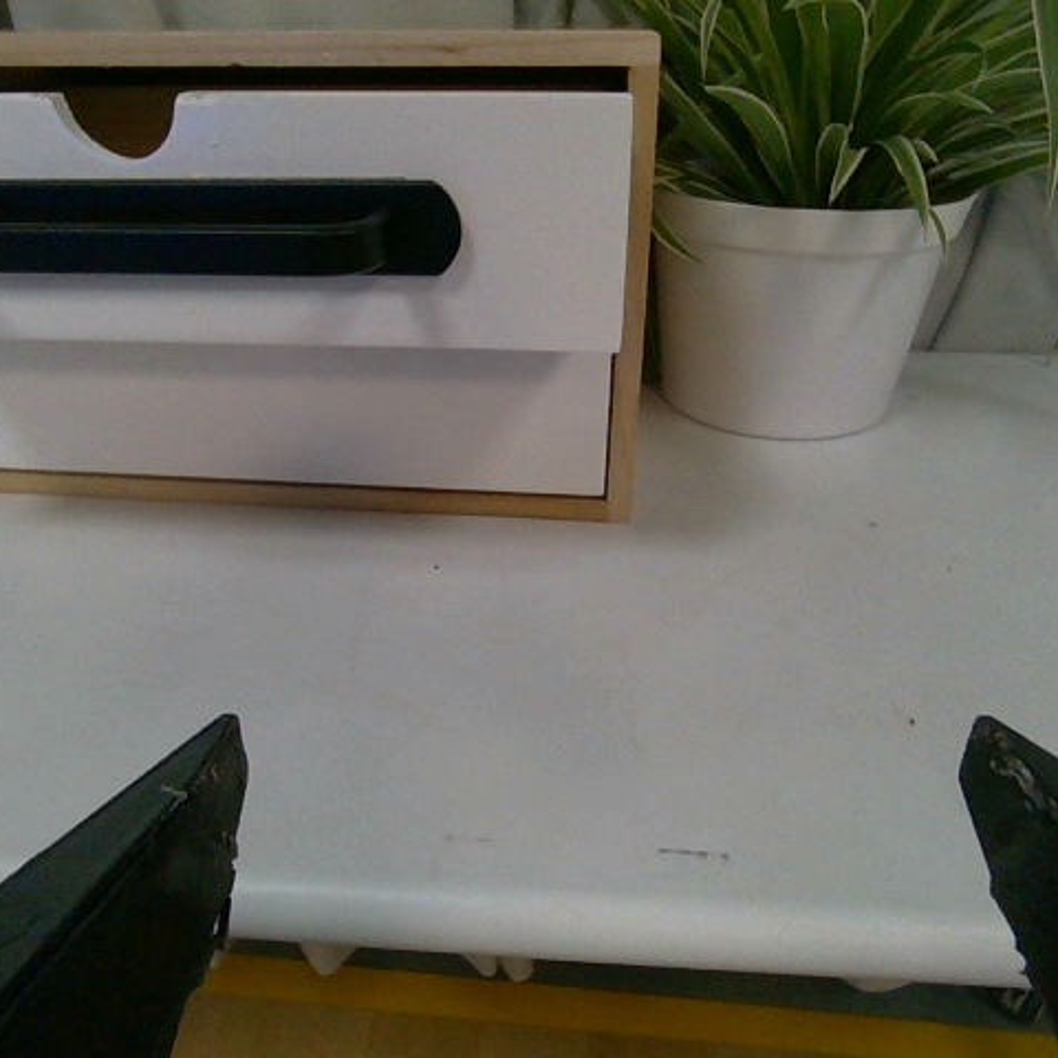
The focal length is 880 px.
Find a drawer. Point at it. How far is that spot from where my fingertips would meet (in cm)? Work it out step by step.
Where the fingertips would meet: pixel (583, 736), depth ≈ 10.0 cm
Drawer: pixel (530, 166), depth ≈ 26.7 cm
Ahead = object depth − fingertip depth = 26.7 − 10.0 = 16.7 cm
Right of the fingertips ≈ -0.3 cm
Down from the fingertips ≈ -13.7 cm
Distance = √(ahead² + right² + down²) = √(16.7² + (-0.3)² + (-13.7)²) = 21.6 cm
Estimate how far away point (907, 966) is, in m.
0.24
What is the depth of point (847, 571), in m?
0.39
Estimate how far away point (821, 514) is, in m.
0.43
